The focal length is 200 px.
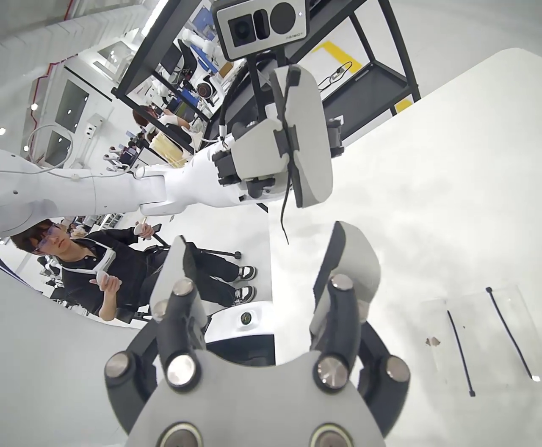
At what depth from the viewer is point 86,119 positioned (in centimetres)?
365.3

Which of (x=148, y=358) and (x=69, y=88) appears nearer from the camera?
(x=148, y=358)

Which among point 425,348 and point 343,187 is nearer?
point 425,348

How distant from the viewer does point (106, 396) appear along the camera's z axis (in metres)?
0.317

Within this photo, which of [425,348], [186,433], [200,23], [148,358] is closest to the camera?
[186,433]

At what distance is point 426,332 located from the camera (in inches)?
9.37

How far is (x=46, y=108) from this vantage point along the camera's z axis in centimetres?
338.9

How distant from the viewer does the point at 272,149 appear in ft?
0.275

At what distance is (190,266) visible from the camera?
10.1cm

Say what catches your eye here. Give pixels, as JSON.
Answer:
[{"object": "black zip tie", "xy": [283, 212]}, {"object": "clear sheet", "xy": [435, 313]}]

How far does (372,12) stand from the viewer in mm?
1792

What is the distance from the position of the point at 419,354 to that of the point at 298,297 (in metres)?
0.192

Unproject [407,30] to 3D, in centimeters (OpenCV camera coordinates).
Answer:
(118.5, -161.9, 148.4)

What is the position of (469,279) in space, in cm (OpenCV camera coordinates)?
(24.7, 6.4, 23.0)

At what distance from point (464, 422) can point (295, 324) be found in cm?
23.7

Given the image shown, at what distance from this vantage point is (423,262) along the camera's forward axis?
271 mm

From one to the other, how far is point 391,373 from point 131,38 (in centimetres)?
607.2

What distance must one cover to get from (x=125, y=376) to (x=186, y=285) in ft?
0.111
